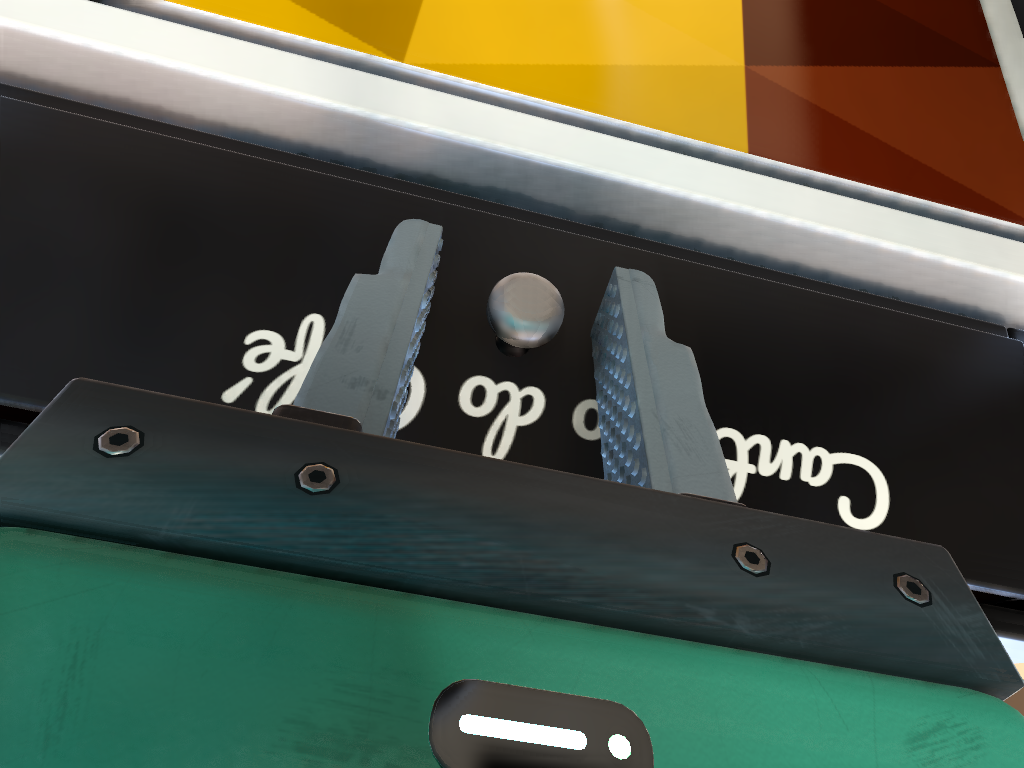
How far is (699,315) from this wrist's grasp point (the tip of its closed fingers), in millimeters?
54

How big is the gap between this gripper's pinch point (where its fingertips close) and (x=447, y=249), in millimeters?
26

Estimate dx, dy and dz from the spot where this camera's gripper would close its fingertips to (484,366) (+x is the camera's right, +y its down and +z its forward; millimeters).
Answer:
(-9, 21, 0)

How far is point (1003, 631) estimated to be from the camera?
0.546 ft

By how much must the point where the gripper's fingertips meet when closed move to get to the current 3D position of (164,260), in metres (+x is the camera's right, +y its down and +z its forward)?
(-0.086, -0.004, -0.004)

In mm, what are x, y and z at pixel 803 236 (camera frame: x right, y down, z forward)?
(84, -43, 191)

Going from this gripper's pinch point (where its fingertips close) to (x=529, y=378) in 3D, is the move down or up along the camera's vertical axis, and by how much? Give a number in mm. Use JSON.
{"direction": "down", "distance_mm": 24}

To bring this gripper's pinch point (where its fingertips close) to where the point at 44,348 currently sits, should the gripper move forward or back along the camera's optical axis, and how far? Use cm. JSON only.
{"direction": "back", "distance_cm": 1.9}

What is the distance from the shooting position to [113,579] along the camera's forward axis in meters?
0.057

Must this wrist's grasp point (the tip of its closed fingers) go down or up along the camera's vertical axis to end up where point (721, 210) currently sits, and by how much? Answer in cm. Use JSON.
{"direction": "up", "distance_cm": 2.4}

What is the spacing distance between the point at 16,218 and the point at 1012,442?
0.265 meters

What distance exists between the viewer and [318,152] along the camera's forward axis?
18.8 centimetres

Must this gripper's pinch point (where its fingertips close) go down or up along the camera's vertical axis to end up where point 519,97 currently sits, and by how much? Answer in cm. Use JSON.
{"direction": "up", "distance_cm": 5.5}

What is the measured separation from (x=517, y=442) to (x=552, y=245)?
6.0 centimetres

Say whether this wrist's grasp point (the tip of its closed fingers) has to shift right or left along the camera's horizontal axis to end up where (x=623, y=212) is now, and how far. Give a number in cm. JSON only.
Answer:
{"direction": "right", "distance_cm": 3.0}

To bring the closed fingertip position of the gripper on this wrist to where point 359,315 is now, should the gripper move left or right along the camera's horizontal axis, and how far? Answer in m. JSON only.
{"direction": "left", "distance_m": 0.029}

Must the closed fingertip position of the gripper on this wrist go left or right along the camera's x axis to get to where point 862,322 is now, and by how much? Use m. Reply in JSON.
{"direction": "right", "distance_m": 0.101}

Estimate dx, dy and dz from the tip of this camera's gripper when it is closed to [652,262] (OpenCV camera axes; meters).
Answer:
(0.038, -0.009, 0.025)

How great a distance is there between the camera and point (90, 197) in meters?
0.162
